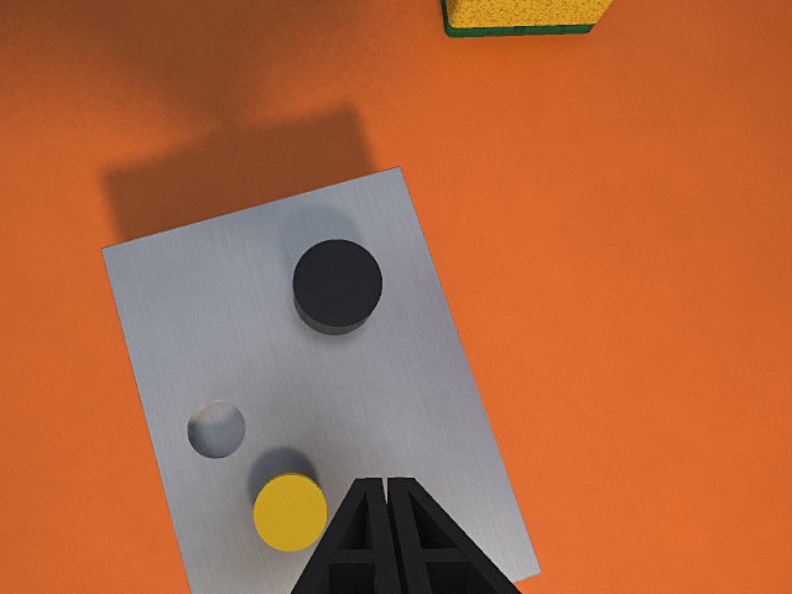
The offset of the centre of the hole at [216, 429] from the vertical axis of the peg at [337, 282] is 5.4 cm.
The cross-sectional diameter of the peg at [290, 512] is 2.0 cm.
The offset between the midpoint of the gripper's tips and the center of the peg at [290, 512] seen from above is 1.9 cm.
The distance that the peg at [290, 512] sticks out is 0.9 cm.
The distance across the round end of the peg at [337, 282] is 2.6 cm.
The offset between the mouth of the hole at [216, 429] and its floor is 1.2 cm.
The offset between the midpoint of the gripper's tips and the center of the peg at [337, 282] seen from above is 5.4 cm.
